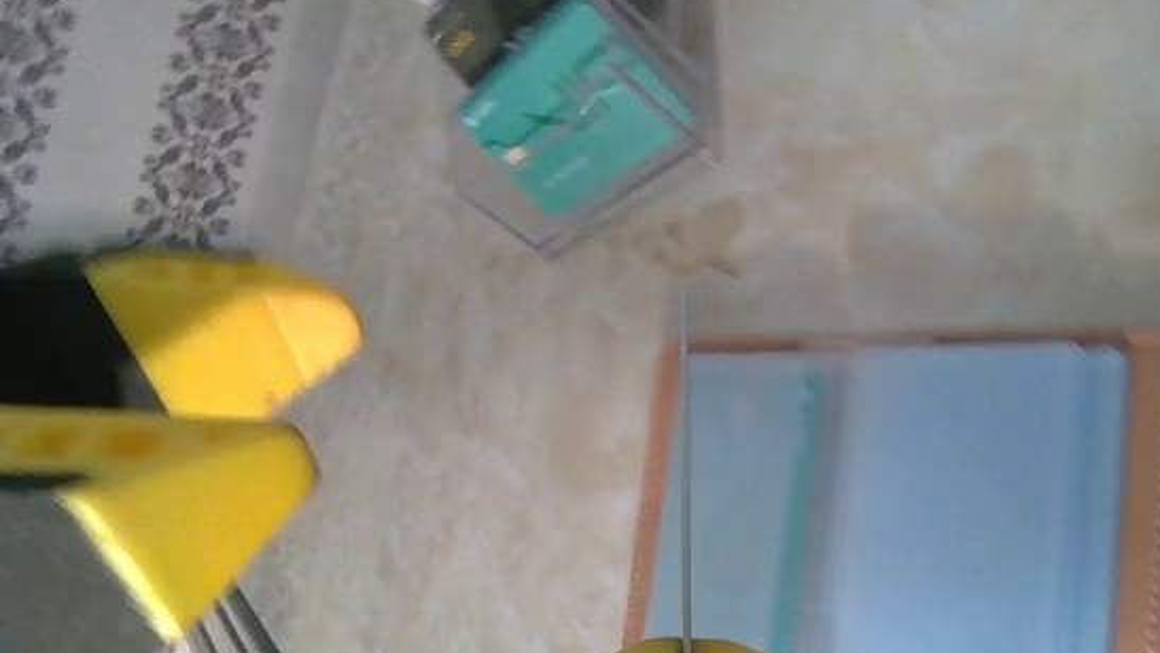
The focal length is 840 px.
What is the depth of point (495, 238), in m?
0.403
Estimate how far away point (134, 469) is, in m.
0.138
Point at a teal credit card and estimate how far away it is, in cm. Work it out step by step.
Position in the image: (573, 126)
Endpoints: (519, 49), (627, 174)
Size in the image = sqrt((627 - 519)^2 + (174 - 49)^2) = 165 px
Real size: about 5.7 cm
Distance from the camera = focal length * real size / size in the image = 840 * 5.7 / 165 = 29.0 cm
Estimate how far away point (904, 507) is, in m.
0.198
